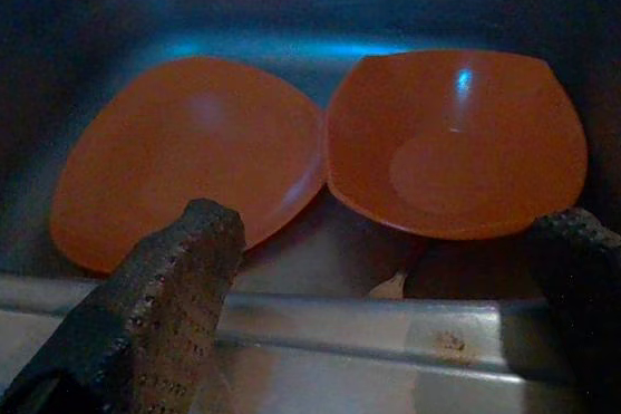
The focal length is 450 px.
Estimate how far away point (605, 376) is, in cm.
7.4
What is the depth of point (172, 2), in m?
0.43
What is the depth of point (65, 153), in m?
0.38
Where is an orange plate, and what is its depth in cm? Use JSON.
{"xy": [455, 144], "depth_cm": 35.8}
